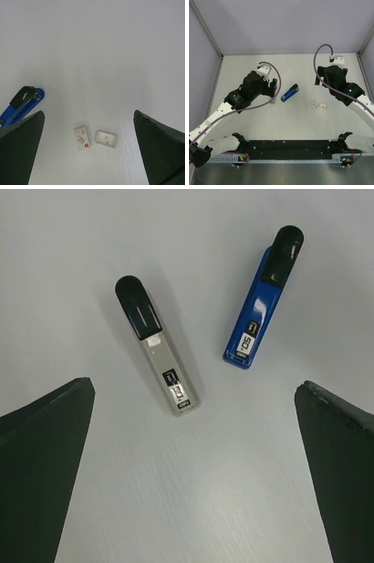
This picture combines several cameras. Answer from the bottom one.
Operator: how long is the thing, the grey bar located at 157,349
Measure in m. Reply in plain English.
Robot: The overall length of the grey bar located at 157,349 works out to 0.144 metres.
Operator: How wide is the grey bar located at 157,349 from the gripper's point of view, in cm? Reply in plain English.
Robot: The grey bar located at 157,349 measures 2.9 centimetres across.
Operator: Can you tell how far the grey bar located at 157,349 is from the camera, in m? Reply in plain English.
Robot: In this image, the depth of the grey bar located at 157,349 is roughly 0.347 metres.
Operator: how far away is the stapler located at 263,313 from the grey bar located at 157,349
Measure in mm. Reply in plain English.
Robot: The real-world distance between the grey bar located at 157,349 and the stapler located at 263,313 is approximately 111 millimetres.
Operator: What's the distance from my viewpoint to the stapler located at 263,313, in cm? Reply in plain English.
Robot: The z-distance from the camera to the stapler located at 263,313 is 35.7 centimetres.
